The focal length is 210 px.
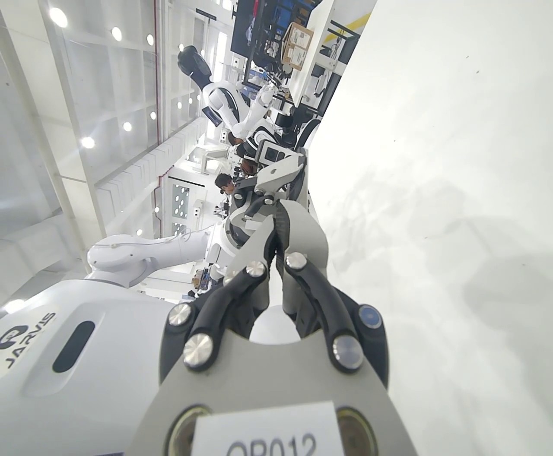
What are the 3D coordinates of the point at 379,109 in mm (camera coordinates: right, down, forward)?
(162, -173, 312)

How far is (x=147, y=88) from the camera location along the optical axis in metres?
4.61

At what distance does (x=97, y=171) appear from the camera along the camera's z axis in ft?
12.93

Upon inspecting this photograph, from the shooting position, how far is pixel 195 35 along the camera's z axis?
499.7 cm

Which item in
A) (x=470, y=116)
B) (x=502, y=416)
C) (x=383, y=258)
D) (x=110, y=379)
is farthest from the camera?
(x=110, y=379)

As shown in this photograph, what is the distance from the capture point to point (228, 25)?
4793 millimetres

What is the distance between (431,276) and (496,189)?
83mm

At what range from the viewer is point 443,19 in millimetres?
232

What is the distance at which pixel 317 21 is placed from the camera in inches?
51.66

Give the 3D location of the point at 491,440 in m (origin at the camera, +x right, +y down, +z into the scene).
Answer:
(0.130, 0.136, 0.115)

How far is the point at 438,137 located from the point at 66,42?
513.1cm

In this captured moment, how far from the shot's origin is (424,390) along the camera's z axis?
0.514 feet

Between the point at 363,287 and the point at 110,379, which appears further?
the point at 110,379

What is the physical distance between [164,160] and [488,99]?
6288 mm

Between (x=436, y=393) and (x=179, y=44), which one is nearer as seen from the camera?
(x=436, y=393)

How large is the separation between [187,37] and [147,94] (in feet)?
6.23

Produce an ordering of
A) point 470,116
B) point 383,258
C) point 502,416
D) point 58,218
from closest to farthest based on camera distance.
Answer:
1. point 502,416
2. point 470,116
3. point 383,258
4. point 58,218

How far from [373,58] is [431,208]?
1.126 feet

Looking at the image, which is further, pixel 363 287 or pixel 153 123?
pixel 153 123

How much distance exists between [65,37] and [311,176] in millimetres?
4914

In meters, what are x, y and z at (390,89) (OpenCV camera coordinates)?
(0.170, -0.195, 0.296)

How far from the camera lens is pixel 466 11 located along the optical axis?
20.5cm

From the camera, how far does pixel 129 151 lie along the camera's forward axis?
458.1cm
